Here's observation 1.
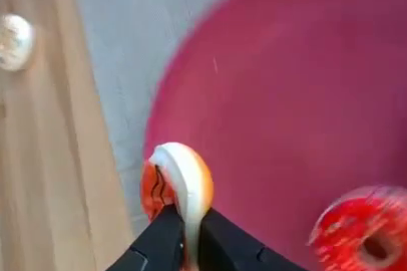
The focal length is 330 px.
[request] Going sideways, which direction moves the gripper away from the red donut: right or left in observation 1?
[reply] Left.
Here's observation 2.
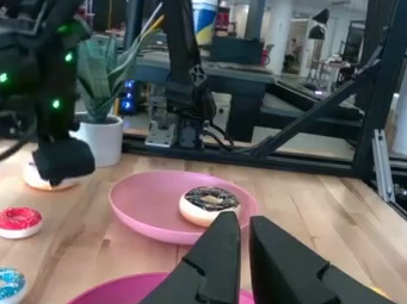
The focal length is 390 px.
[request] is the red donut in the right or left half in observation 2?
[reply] Left.
